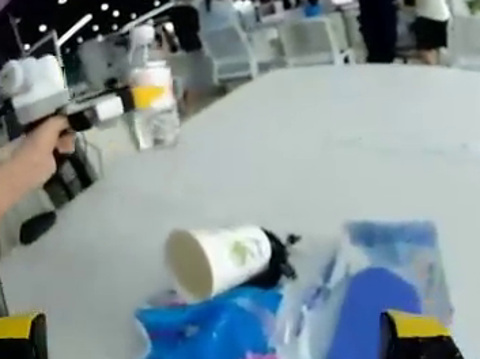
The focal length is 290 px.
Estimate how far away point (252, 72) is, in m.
2.309
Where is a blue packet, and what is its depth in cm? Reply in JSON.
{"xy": [212, 340], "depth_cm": 20.0}
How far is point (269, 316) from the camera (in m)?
0.197
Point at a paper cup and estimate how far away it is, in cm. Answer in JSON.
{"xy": [210, 261], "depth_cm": 22.4}
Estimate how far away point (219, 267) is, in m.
0.226
